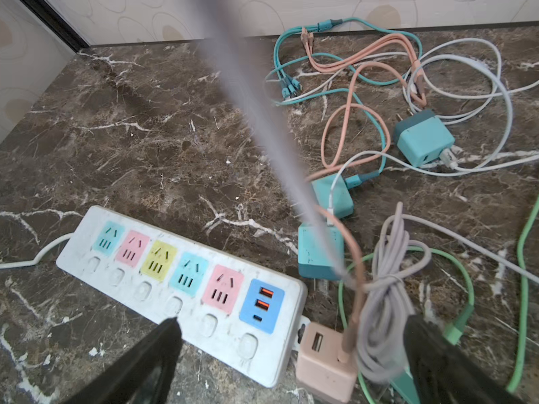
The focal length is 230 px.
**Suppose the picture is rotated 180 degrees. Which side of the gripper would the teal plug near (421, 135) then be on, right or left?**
Left

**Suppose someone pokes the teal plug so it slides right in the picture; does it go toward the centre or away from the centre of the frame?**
Away from the centre

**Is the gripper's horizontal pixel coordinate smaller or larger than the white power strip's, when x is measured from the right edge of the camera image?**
Smaller

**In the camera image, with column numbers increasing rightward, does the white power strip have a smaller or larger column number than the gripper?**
Smaller

